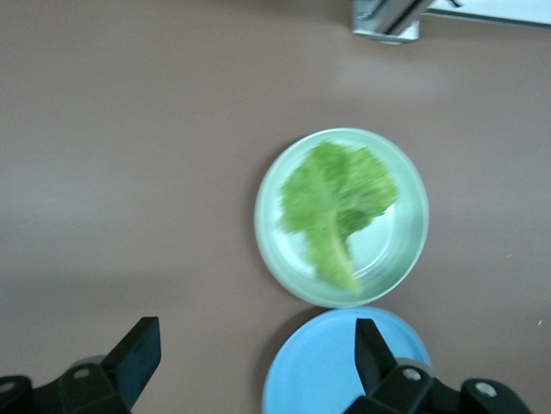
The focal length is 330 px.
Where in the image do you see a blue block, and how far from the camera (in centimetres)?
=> blue block not found
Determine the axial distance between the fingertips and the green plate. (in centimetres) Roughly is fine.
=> about 24 cm
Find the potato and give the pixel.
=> not in view
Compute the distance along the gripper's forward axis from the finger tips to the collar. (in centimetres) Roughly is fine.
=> collar not visible
